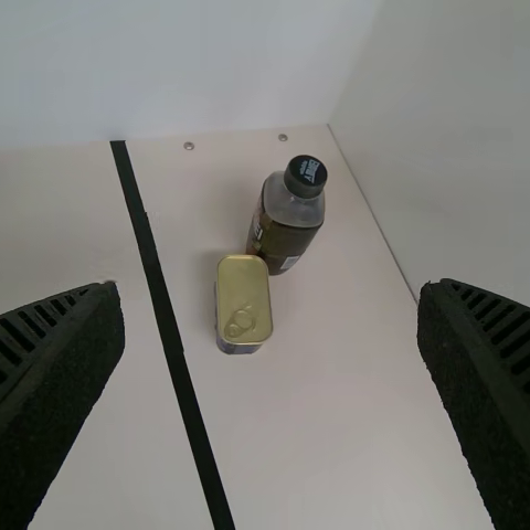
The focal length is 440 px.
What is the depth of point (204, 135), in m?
0.61
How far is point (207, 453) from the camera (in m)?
0.42
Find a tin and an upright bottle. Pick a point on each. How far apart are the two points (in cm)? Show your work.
Tin: at (243, 301), depth ≈ 45.4 cm
Upright bottle: at (287, 215), depth ≈ 42.4 cm
Gap in the image plane ≈ 9.8 cm
Depth gap = 45.4 − 42.4 = 3.0 cm
Distance = √(gap in the image plane² + depth gap²) = √(9.8² + 3.0²) = 10.2 cm
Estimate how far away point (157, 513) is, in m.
0.38
